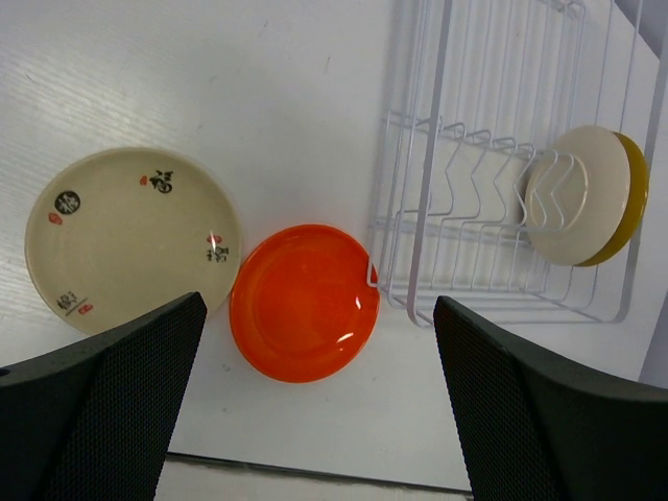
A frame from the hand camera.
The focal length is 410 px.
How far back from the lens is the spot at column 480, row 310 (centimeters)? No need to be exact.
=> about 49 cm
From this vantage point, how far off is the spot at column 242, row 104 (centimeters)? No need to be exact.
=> about 35 cm
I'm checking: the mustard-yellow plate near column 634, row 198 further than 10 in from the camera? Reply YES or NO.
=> YES
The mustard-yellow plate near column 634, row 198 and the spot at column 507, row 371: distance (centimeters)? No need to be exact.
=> about 39 cm
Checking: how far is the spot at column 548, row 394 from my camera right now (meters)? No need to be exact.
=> about 0.07 m
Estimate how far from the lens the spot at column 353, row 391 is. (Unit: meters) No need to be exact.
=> about 0.43 m
